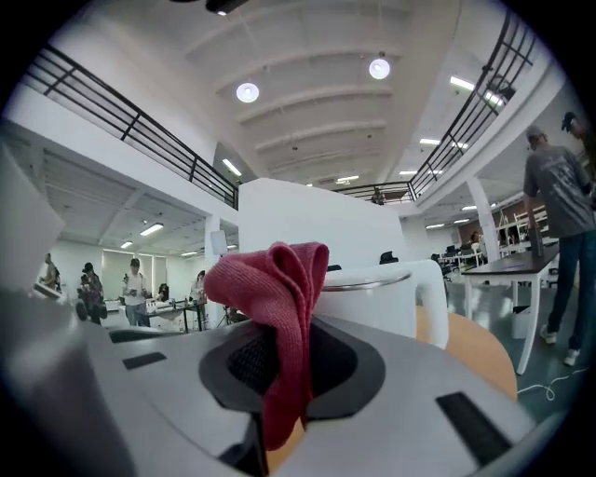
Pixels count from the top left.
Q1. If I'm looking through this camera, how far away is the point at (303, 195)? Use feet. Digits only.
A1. 11.5

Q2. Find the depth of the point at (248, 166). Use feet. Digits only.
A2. 16.3

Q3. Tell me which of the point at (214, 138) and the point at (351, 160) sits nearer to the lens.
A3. point at (214, 138)

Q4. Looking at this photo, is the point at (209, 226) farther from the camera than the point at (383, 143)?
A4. No.

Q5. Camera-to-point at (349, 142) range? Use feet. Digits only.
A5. 18.0

